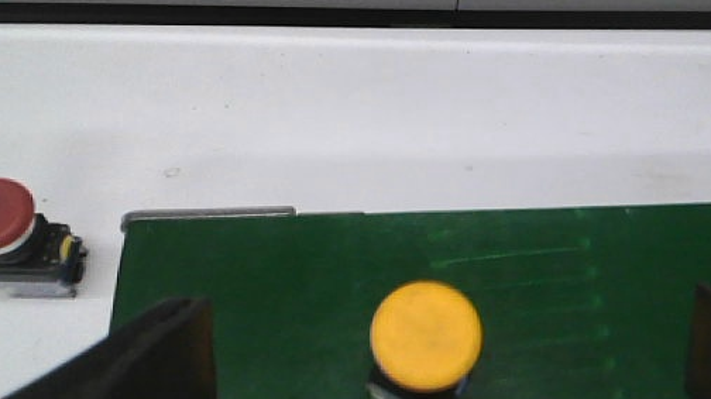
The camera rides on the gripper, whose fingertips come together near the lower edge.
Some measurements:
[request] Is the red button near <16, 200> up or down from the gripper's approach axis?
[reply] For pointing at the red button near <16, 200>, the required vertical shift in the gripper's own frame is down.
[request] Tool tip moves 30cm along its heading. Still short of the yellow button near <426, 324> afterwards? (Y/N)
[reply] N
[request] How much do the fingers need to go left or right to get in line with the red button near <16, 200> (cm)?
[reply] About 19.5cm to the left, I think.
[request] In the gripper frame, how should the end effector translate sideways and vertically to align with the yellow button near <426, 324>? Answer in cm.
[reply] It's 0.7cm to the left and 6.9cm down in the gripper's frame.
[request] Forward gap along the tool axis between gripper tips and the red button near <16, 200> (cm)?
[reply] Still 20.3cm.
